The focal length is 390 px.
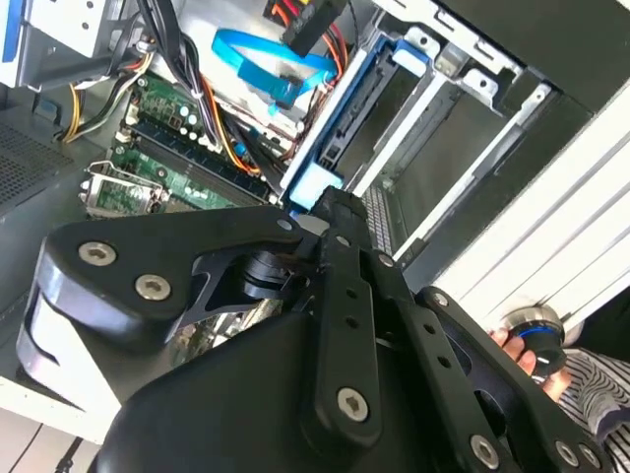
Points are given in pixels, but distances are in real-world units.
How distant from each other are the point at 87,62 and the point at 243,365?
26.3 cm

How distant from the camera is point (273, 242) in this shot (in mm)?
109

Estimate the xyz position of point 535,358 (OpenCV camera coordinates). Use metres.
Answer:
(0.238, 0.134, 0.415)

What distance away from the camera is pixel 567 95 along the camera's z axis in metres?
0.172

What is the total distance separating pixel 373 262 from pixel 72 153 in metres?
0.341

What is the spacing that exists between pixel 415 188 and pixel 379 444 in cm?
27.2

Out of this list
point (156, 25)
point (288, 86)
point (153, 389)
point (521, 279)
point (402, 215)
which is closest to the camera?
point (153, 389)

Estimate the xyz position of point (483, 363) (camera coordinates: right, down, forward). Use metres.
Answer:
(0.046, 0.035, 0.105)

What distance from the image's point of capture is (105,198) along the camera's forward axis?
401 mm

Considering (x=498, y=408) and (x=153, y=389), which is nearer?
(x=153, y=389)

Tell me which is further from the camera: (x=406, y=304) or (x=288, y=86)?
(x=288, y=86)

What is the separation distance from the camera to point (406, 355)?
0.093 metres

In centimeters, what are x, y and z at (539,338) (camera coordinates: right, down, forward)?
(24.9, 11.5, 42.5)

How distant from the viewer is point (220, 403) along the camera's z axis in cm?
6.3

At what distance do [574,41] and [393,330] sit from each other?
0.149 m

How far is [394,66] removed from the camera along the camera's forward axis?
192 mm

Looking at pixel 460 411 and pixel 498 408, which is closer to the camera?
pixel 460 411

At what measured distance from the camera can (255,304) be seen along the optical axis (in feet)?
0.373

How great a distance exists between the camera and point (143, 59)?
309 mm

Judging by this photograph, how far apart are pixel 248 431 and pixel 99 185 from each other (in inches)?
14.71

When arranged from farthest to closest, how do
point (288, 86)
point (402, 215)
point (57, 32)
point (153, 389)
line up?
point (402, 215) > point (57, 32) > point (288, 86) > point (153, 389)

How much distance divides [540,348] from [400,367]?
409 mm

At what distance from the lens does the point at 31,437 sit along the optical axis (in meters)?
1.293
